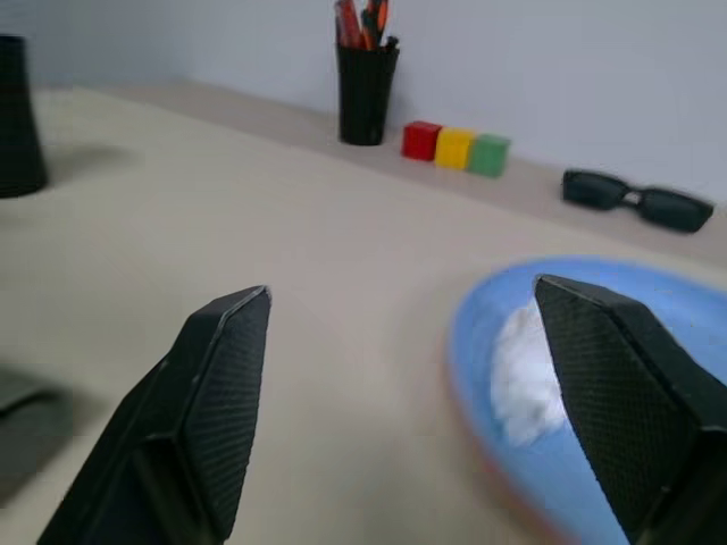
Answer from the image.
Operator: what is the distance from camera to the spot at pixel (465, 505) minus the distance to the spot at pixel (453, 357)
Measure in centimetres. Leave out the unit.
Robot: -3.6
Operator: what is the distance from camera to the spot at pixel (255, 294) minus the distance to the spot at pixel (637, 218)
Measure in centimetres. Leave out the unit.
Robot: -38.4
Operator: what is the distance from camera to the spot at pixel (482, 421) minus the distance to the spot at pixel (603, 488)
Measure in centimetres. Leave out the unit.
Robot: 9.5
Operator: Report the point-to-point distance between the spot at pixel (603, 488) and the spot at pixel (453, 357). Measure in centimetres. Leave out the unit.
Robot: 12.5
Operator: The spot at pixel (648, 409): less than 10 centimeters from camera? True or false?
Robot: True.
